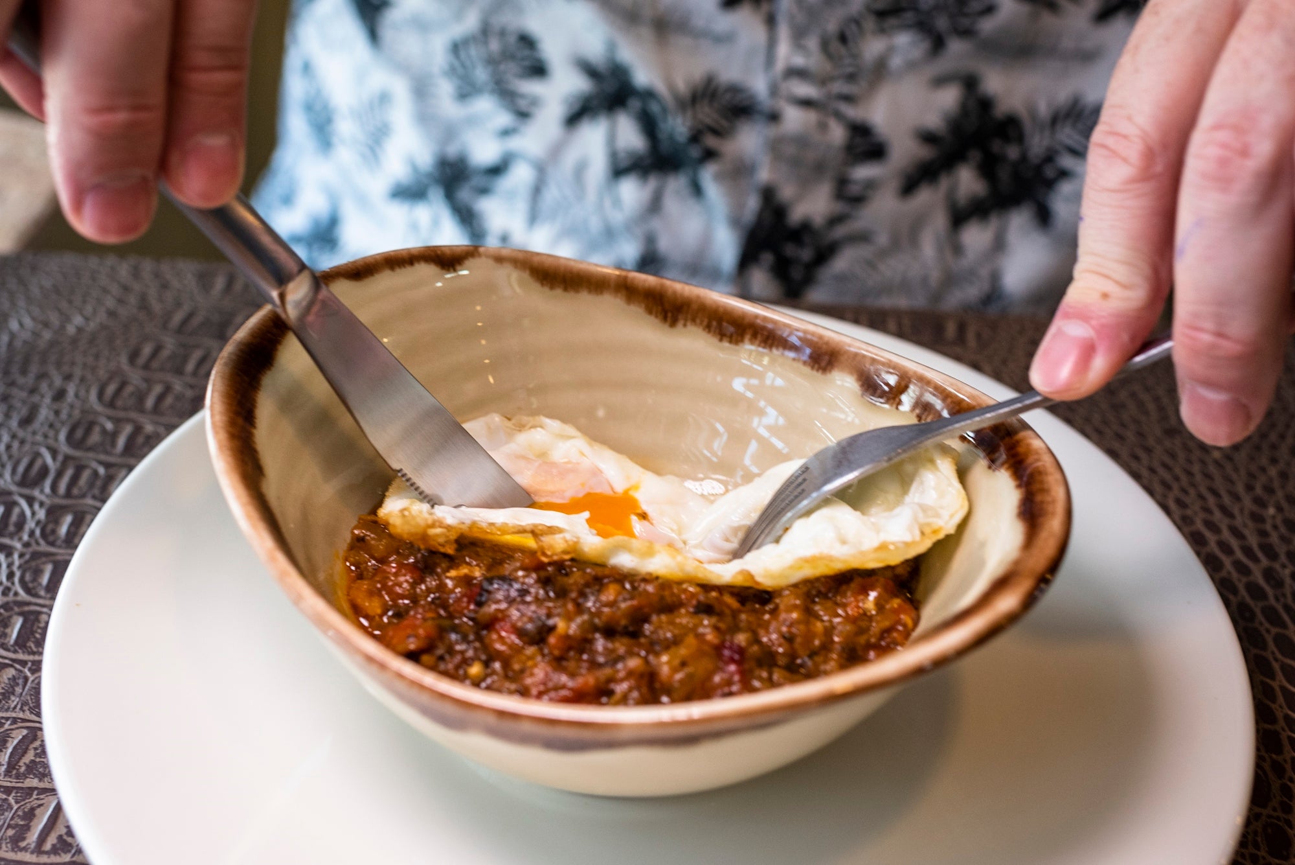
- Range to the fork at (892, 449) (cm)?
- 26.0 centimeters
